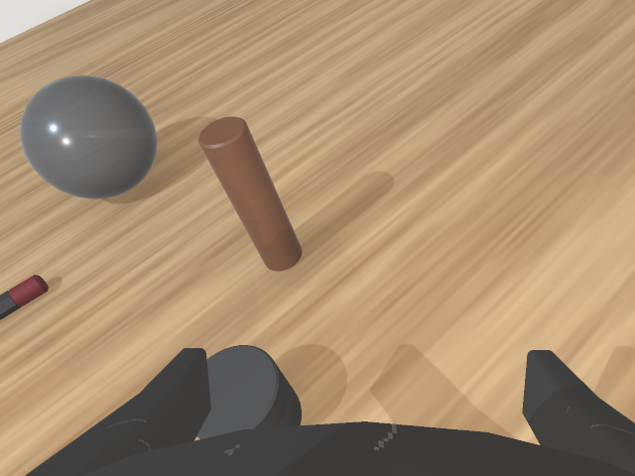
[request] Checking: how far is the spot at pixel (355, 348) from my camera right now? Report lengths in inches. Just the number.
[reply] 7
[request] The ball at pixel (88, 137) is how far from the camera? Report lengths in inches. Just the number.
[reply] 10
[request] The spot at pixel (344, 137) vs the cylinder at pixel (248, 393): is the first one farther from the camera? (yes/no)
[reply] yes
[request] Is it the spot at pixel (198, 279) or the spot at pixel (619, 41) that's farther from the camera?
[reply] spot at pixel (619, 41)
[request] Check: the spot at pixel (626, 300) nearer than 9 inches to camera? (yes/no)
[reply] yes
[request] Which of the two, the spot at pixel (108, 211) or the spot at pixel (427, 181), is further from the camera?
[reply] spot at pixel (108, 211)
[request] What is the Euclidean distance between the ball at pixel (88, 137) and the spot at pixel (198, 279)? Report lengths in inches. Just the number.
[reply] 4
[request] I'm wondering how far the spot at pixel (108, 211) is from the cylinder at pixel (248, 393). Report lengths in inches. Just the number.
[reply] 7
